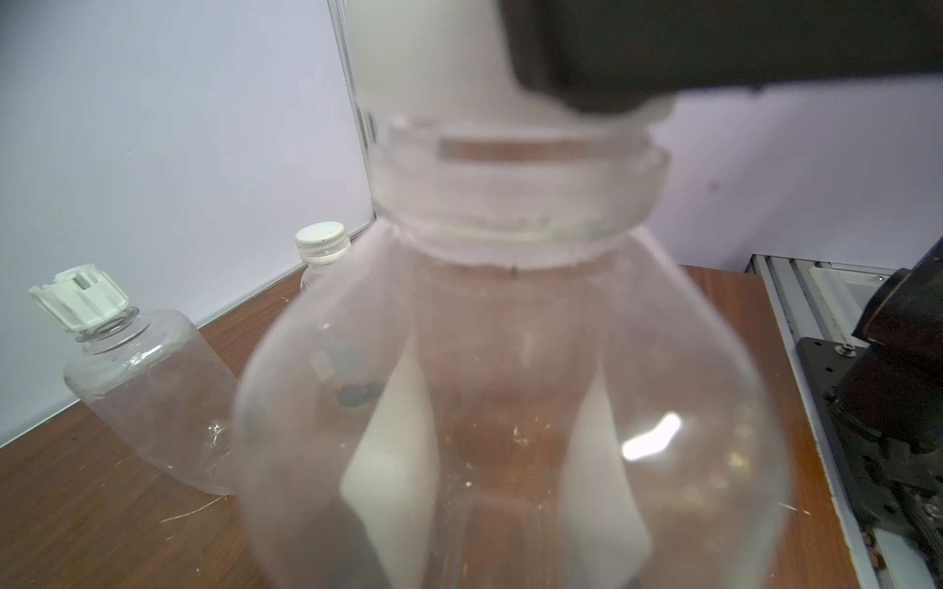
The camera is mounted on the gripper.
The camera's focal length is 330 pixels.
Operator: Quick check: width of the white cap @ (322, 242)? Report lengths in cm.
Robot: Approximately 4 cm
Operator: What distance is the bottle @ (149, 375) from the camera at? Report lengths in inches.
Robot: Approximately 8 in
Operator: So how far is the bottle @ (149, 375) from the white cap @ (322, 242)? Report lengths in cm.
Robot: Approximately 13 cm
